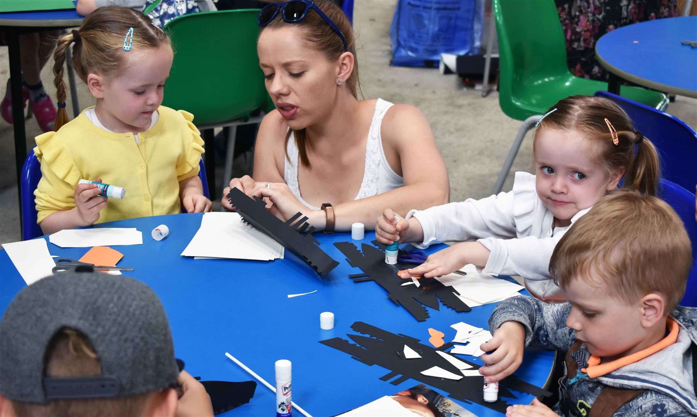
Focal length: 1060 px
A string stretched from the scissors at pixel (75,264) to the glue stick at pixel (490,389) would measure 0.8 m.
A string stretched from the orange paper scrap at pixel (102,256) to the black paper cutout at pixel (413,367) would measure 0.6 m.
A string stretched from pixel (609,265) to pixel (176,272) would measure 0.7 m.
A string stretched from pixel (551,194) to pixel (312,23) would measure 0.6 m.
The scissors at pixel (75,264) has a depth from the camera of 1.8 m.
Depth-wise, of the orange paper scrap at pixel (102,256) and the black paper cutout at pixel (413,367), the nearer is the black paper cutout.
